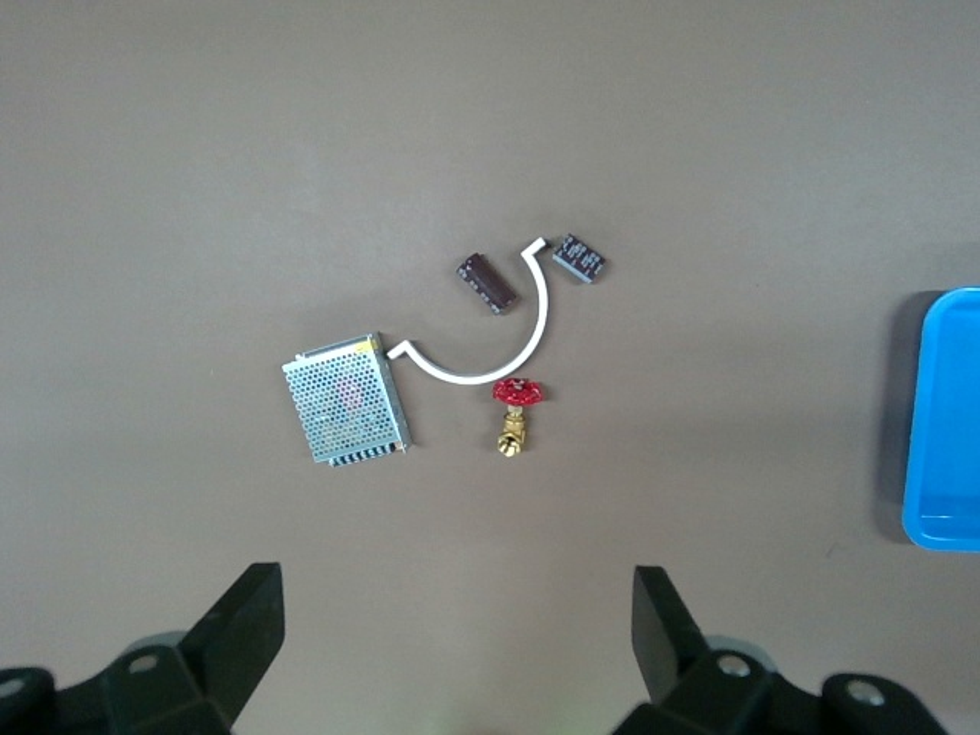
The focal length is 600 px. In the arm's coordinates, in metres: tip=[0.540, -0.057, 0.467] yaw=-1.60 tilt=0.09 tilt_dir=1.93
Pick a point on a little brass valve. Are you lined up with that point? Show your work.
Little brass valve: pixel (515, 391)
Where the gripper would land: (522, 381)
Offset right in the picture ≈ -0.007 m
Offset up in the picture ≈ -0.009 m
Picture right, in the arm's axes = (cos(yaw), sin(yaw)) = (cos(-1.60), sin(-1.60)) = (-0.029, -1.000)
Picture up, in the arm's axes = (-sin(yaw), cos(yaw)) = (1.000, -0.029)
Move = offset right · picture right + offset up · picture up = -0.007 · (-0.029, -1.000) + (-0.009) · (1.000, -0.029) = (-0.009, 0.007) m
Goal = tip + move = (0.540, -0.057) + (-0.009, 0.007) = (0.531, -0.050) m
Length of the move = √((-0.009)² + 0.007²) = 0.011 m
Lined up (within 0.02 m)? 0.011 < 0.02, so yes
